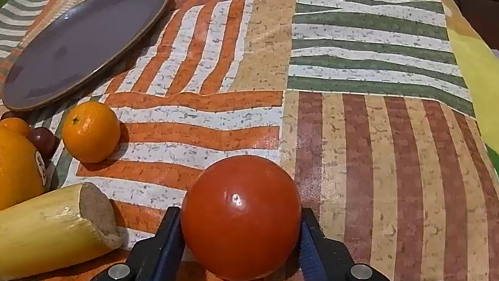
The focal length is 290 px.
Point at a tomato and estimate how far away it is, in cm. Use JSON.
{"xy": [241, 210], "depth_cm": 9.1}
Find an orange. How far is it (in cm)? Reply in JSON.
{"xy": [91, 131], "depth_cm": 14.0}
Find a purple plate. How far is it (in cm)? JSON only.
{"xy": [86, 39], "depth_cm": 25.8}
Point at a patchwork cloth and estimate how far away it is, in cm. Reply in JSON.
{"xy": [305, 48], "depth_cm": 18.8}
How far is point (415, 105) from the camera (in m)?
0.141
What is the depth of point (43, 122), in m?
0.194
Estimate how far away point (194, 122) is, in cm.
16.0
